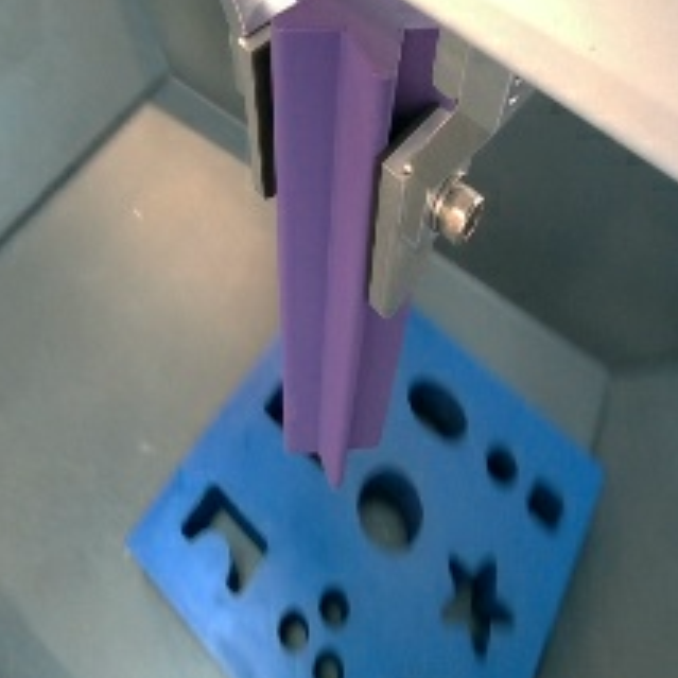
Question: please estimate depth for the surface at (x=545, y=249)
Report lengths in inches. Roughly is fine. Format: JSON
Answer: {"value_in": 16}

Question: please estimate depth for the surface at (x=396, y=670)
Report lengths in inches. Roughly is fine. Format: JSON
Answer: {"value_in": 12}

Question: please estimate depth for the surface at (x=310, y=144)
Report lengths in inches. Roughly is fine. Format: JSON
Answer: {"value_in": 5}

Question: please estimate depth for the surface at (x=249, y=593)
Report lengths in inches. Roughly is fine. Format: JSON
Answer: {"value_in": 12}

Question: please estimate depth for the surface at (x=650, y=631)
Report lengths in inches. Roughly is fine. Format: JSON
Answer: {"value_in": 12}

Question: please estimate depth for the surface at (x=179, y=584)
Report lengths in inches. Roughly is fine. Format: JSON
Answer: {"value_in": 12}

